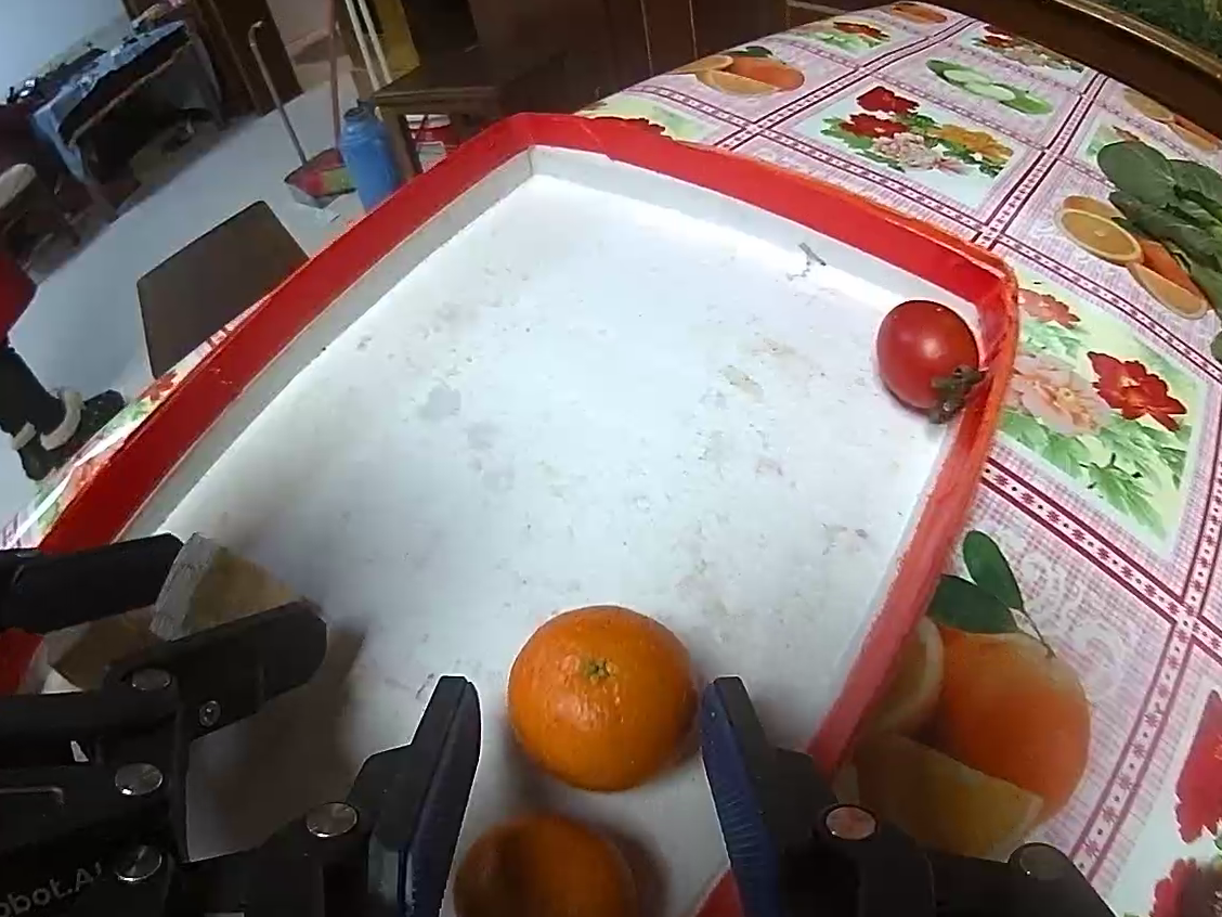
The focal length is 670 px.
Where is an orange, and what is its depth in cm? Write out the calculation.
Position in the image: (601, 698)
Endpoints: (518, 655), (683, 738)
Apparent span = √((683 - 518)² + (738 - 655)²) = 185 px
True span ≈ 3.4 cm
Depth = focal length · true span / apparent span = 670 · 3.4 / 185 = 12.3 cm
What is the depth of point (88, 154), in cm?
220.6
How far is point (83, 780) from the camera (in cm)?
6.6
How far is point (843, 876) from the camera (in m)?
0.063
